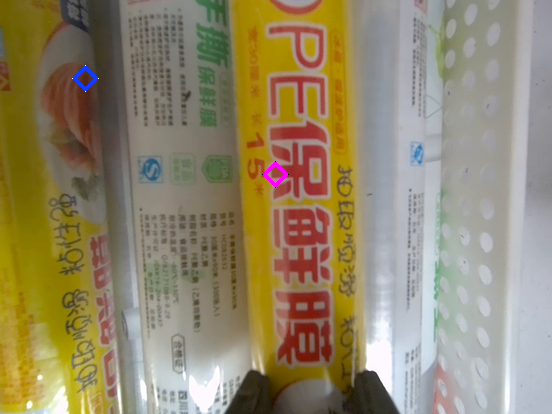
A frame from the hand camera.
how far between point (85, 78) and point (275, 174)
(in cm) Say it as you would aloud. nine centimetres
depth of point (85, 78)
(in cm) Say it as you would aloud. thirteen centimetres
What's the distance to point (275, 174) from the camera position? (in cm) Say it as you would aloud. ten centimetres
